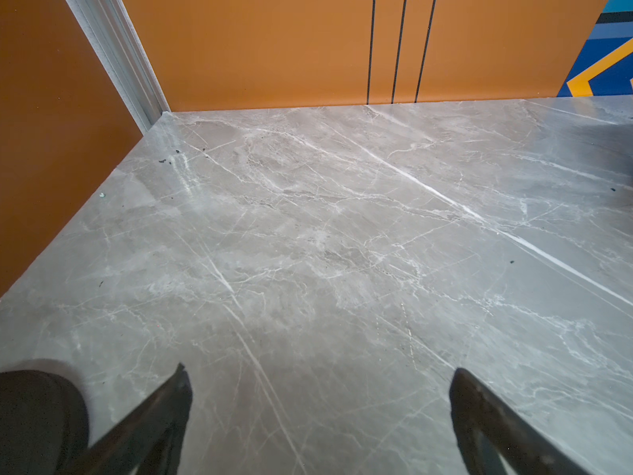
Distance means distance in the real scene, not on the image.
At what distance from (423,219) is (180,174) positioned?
260mm

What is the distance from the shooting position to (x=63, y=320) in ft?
0.65

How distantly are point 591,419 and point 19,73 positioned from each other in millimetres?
495

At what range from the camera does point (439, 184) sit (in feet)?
0.84

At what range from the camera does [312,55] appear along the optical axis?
36.6 centimetres

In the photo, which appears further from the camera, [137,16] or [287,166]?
[137,16]

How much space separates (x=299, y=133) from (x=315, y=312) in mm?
230

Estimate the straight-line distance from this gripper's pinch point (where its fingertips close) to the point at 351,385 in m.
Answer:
0.07

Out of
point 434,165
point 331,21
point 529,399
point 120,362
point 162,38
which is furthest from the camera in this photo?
point 162,38

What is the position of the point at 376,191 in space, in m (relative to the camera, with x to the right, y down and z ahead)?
(0.059, -0.042, 0.258)

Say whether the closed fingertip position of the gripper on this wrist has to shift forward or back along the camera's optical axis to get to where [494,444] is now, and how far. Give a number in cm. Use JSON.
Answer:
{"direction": "back", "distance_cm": 2.5}

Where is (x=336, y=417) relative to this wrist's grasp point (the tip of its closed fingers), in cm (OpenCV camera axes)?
(0.9, 4.3, 5.1)

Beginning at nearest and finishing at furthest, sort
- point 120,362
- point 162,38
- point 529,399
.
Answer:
point 529,399 → point 120,362 → point 162,38

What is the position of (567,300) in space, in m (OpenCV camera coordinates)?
(0.170, 0.040, 0.176)

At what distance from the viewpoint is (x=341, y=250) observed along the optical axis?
216mm

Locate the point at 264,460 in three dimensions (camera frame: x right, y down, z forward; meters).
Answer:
(-0.026, 0.106, 0.138)

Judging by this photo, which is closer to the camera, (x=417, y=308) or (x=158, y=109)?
(x=417, y=308)

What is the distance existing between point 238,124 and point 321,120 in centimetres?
11.2

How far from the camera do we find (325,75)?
38.4 cm

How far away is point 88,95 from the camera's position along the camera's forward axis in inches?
12.43

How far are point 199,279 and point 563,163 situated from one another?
359mm

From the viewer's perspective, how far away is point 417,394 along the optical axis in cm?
15.0

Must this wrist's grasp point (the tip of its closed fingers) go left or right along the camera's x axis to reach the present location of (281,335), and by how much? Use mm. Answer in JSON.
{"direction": "left", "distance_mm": 25}

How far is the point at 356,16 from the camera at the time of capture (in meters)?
0.33

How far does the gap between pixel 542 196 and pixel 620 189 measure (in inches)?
2.77

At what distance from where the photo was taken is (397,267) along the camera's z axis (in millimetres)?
202

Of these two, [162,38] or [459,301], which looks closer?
[459,301]
